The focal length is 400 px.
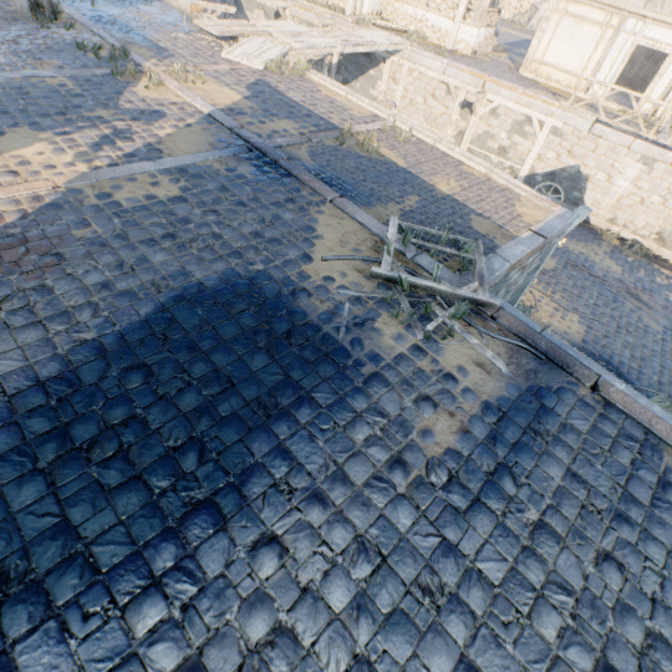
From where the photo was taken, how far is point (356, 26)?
1635cm

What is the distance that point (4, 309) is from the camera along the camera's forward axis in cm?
410

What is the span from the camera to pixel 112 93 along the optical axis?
7.83m

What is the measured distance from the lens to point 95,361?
3.87m

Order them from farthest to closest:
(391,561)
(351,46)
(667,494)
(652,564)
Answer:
(351,46), (667,494), (652,564), (391,561)

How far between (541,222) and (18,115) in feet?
30.8

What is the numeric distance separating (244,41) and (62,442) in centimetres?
1232

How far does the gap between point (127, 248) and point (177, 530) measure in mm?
3432

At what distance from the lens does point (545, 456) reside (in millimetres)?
3962

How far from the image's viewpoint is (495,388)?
444cm

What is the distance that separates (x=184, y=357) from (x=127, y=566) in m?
1.79

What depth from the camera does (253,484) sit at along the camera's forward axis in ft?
11.0

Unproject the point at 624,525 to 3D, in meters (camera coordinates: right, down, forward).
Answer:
(2.64, 1.72, 3.61)

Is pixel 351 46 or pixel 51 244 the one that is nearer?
pixel 51 244

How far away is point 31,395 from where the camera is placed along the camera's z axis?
357cm

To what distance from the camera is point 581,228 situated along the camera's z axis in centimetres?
1480

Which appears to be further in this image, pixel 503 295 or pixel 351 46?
pixel 351 46

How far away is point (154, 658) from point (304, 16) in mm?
22139

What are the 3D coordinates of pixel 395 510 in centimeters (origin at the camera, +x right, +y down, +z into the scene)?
(50, 145, 339)

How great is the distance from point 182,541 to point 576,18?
21077 mm

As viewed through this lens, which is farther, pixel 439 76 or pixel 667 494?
pixel 439 76

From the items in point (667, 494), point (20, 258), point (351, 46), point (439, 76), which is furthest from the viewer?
point (439, 76)

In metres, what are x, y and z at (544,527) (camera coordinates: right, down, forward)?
(1.83, 1.66, 3.49)
